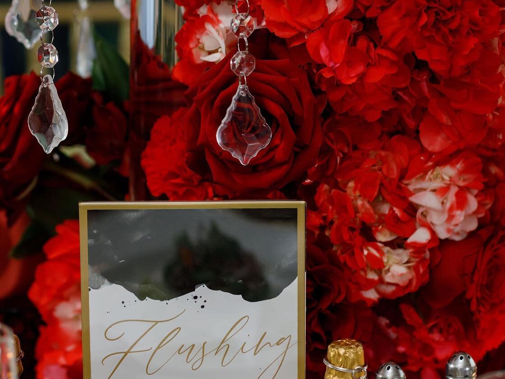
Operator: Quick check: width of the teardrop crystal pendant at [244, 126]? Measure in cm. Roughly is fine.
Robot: 3 centimetres
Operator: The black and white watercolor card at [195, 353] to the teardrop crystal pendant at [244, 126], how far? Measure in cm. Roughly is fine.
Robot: 14 centimetres
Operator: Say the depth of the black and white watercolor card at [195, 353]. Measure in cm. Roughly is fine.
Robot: 83 centimetres
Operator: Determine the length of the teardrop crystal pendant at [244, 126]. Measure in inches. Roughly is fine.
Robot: 2 inches
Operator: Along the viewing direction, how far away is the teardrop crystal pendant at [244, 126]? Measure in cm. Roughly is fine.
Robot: 81 centimetres
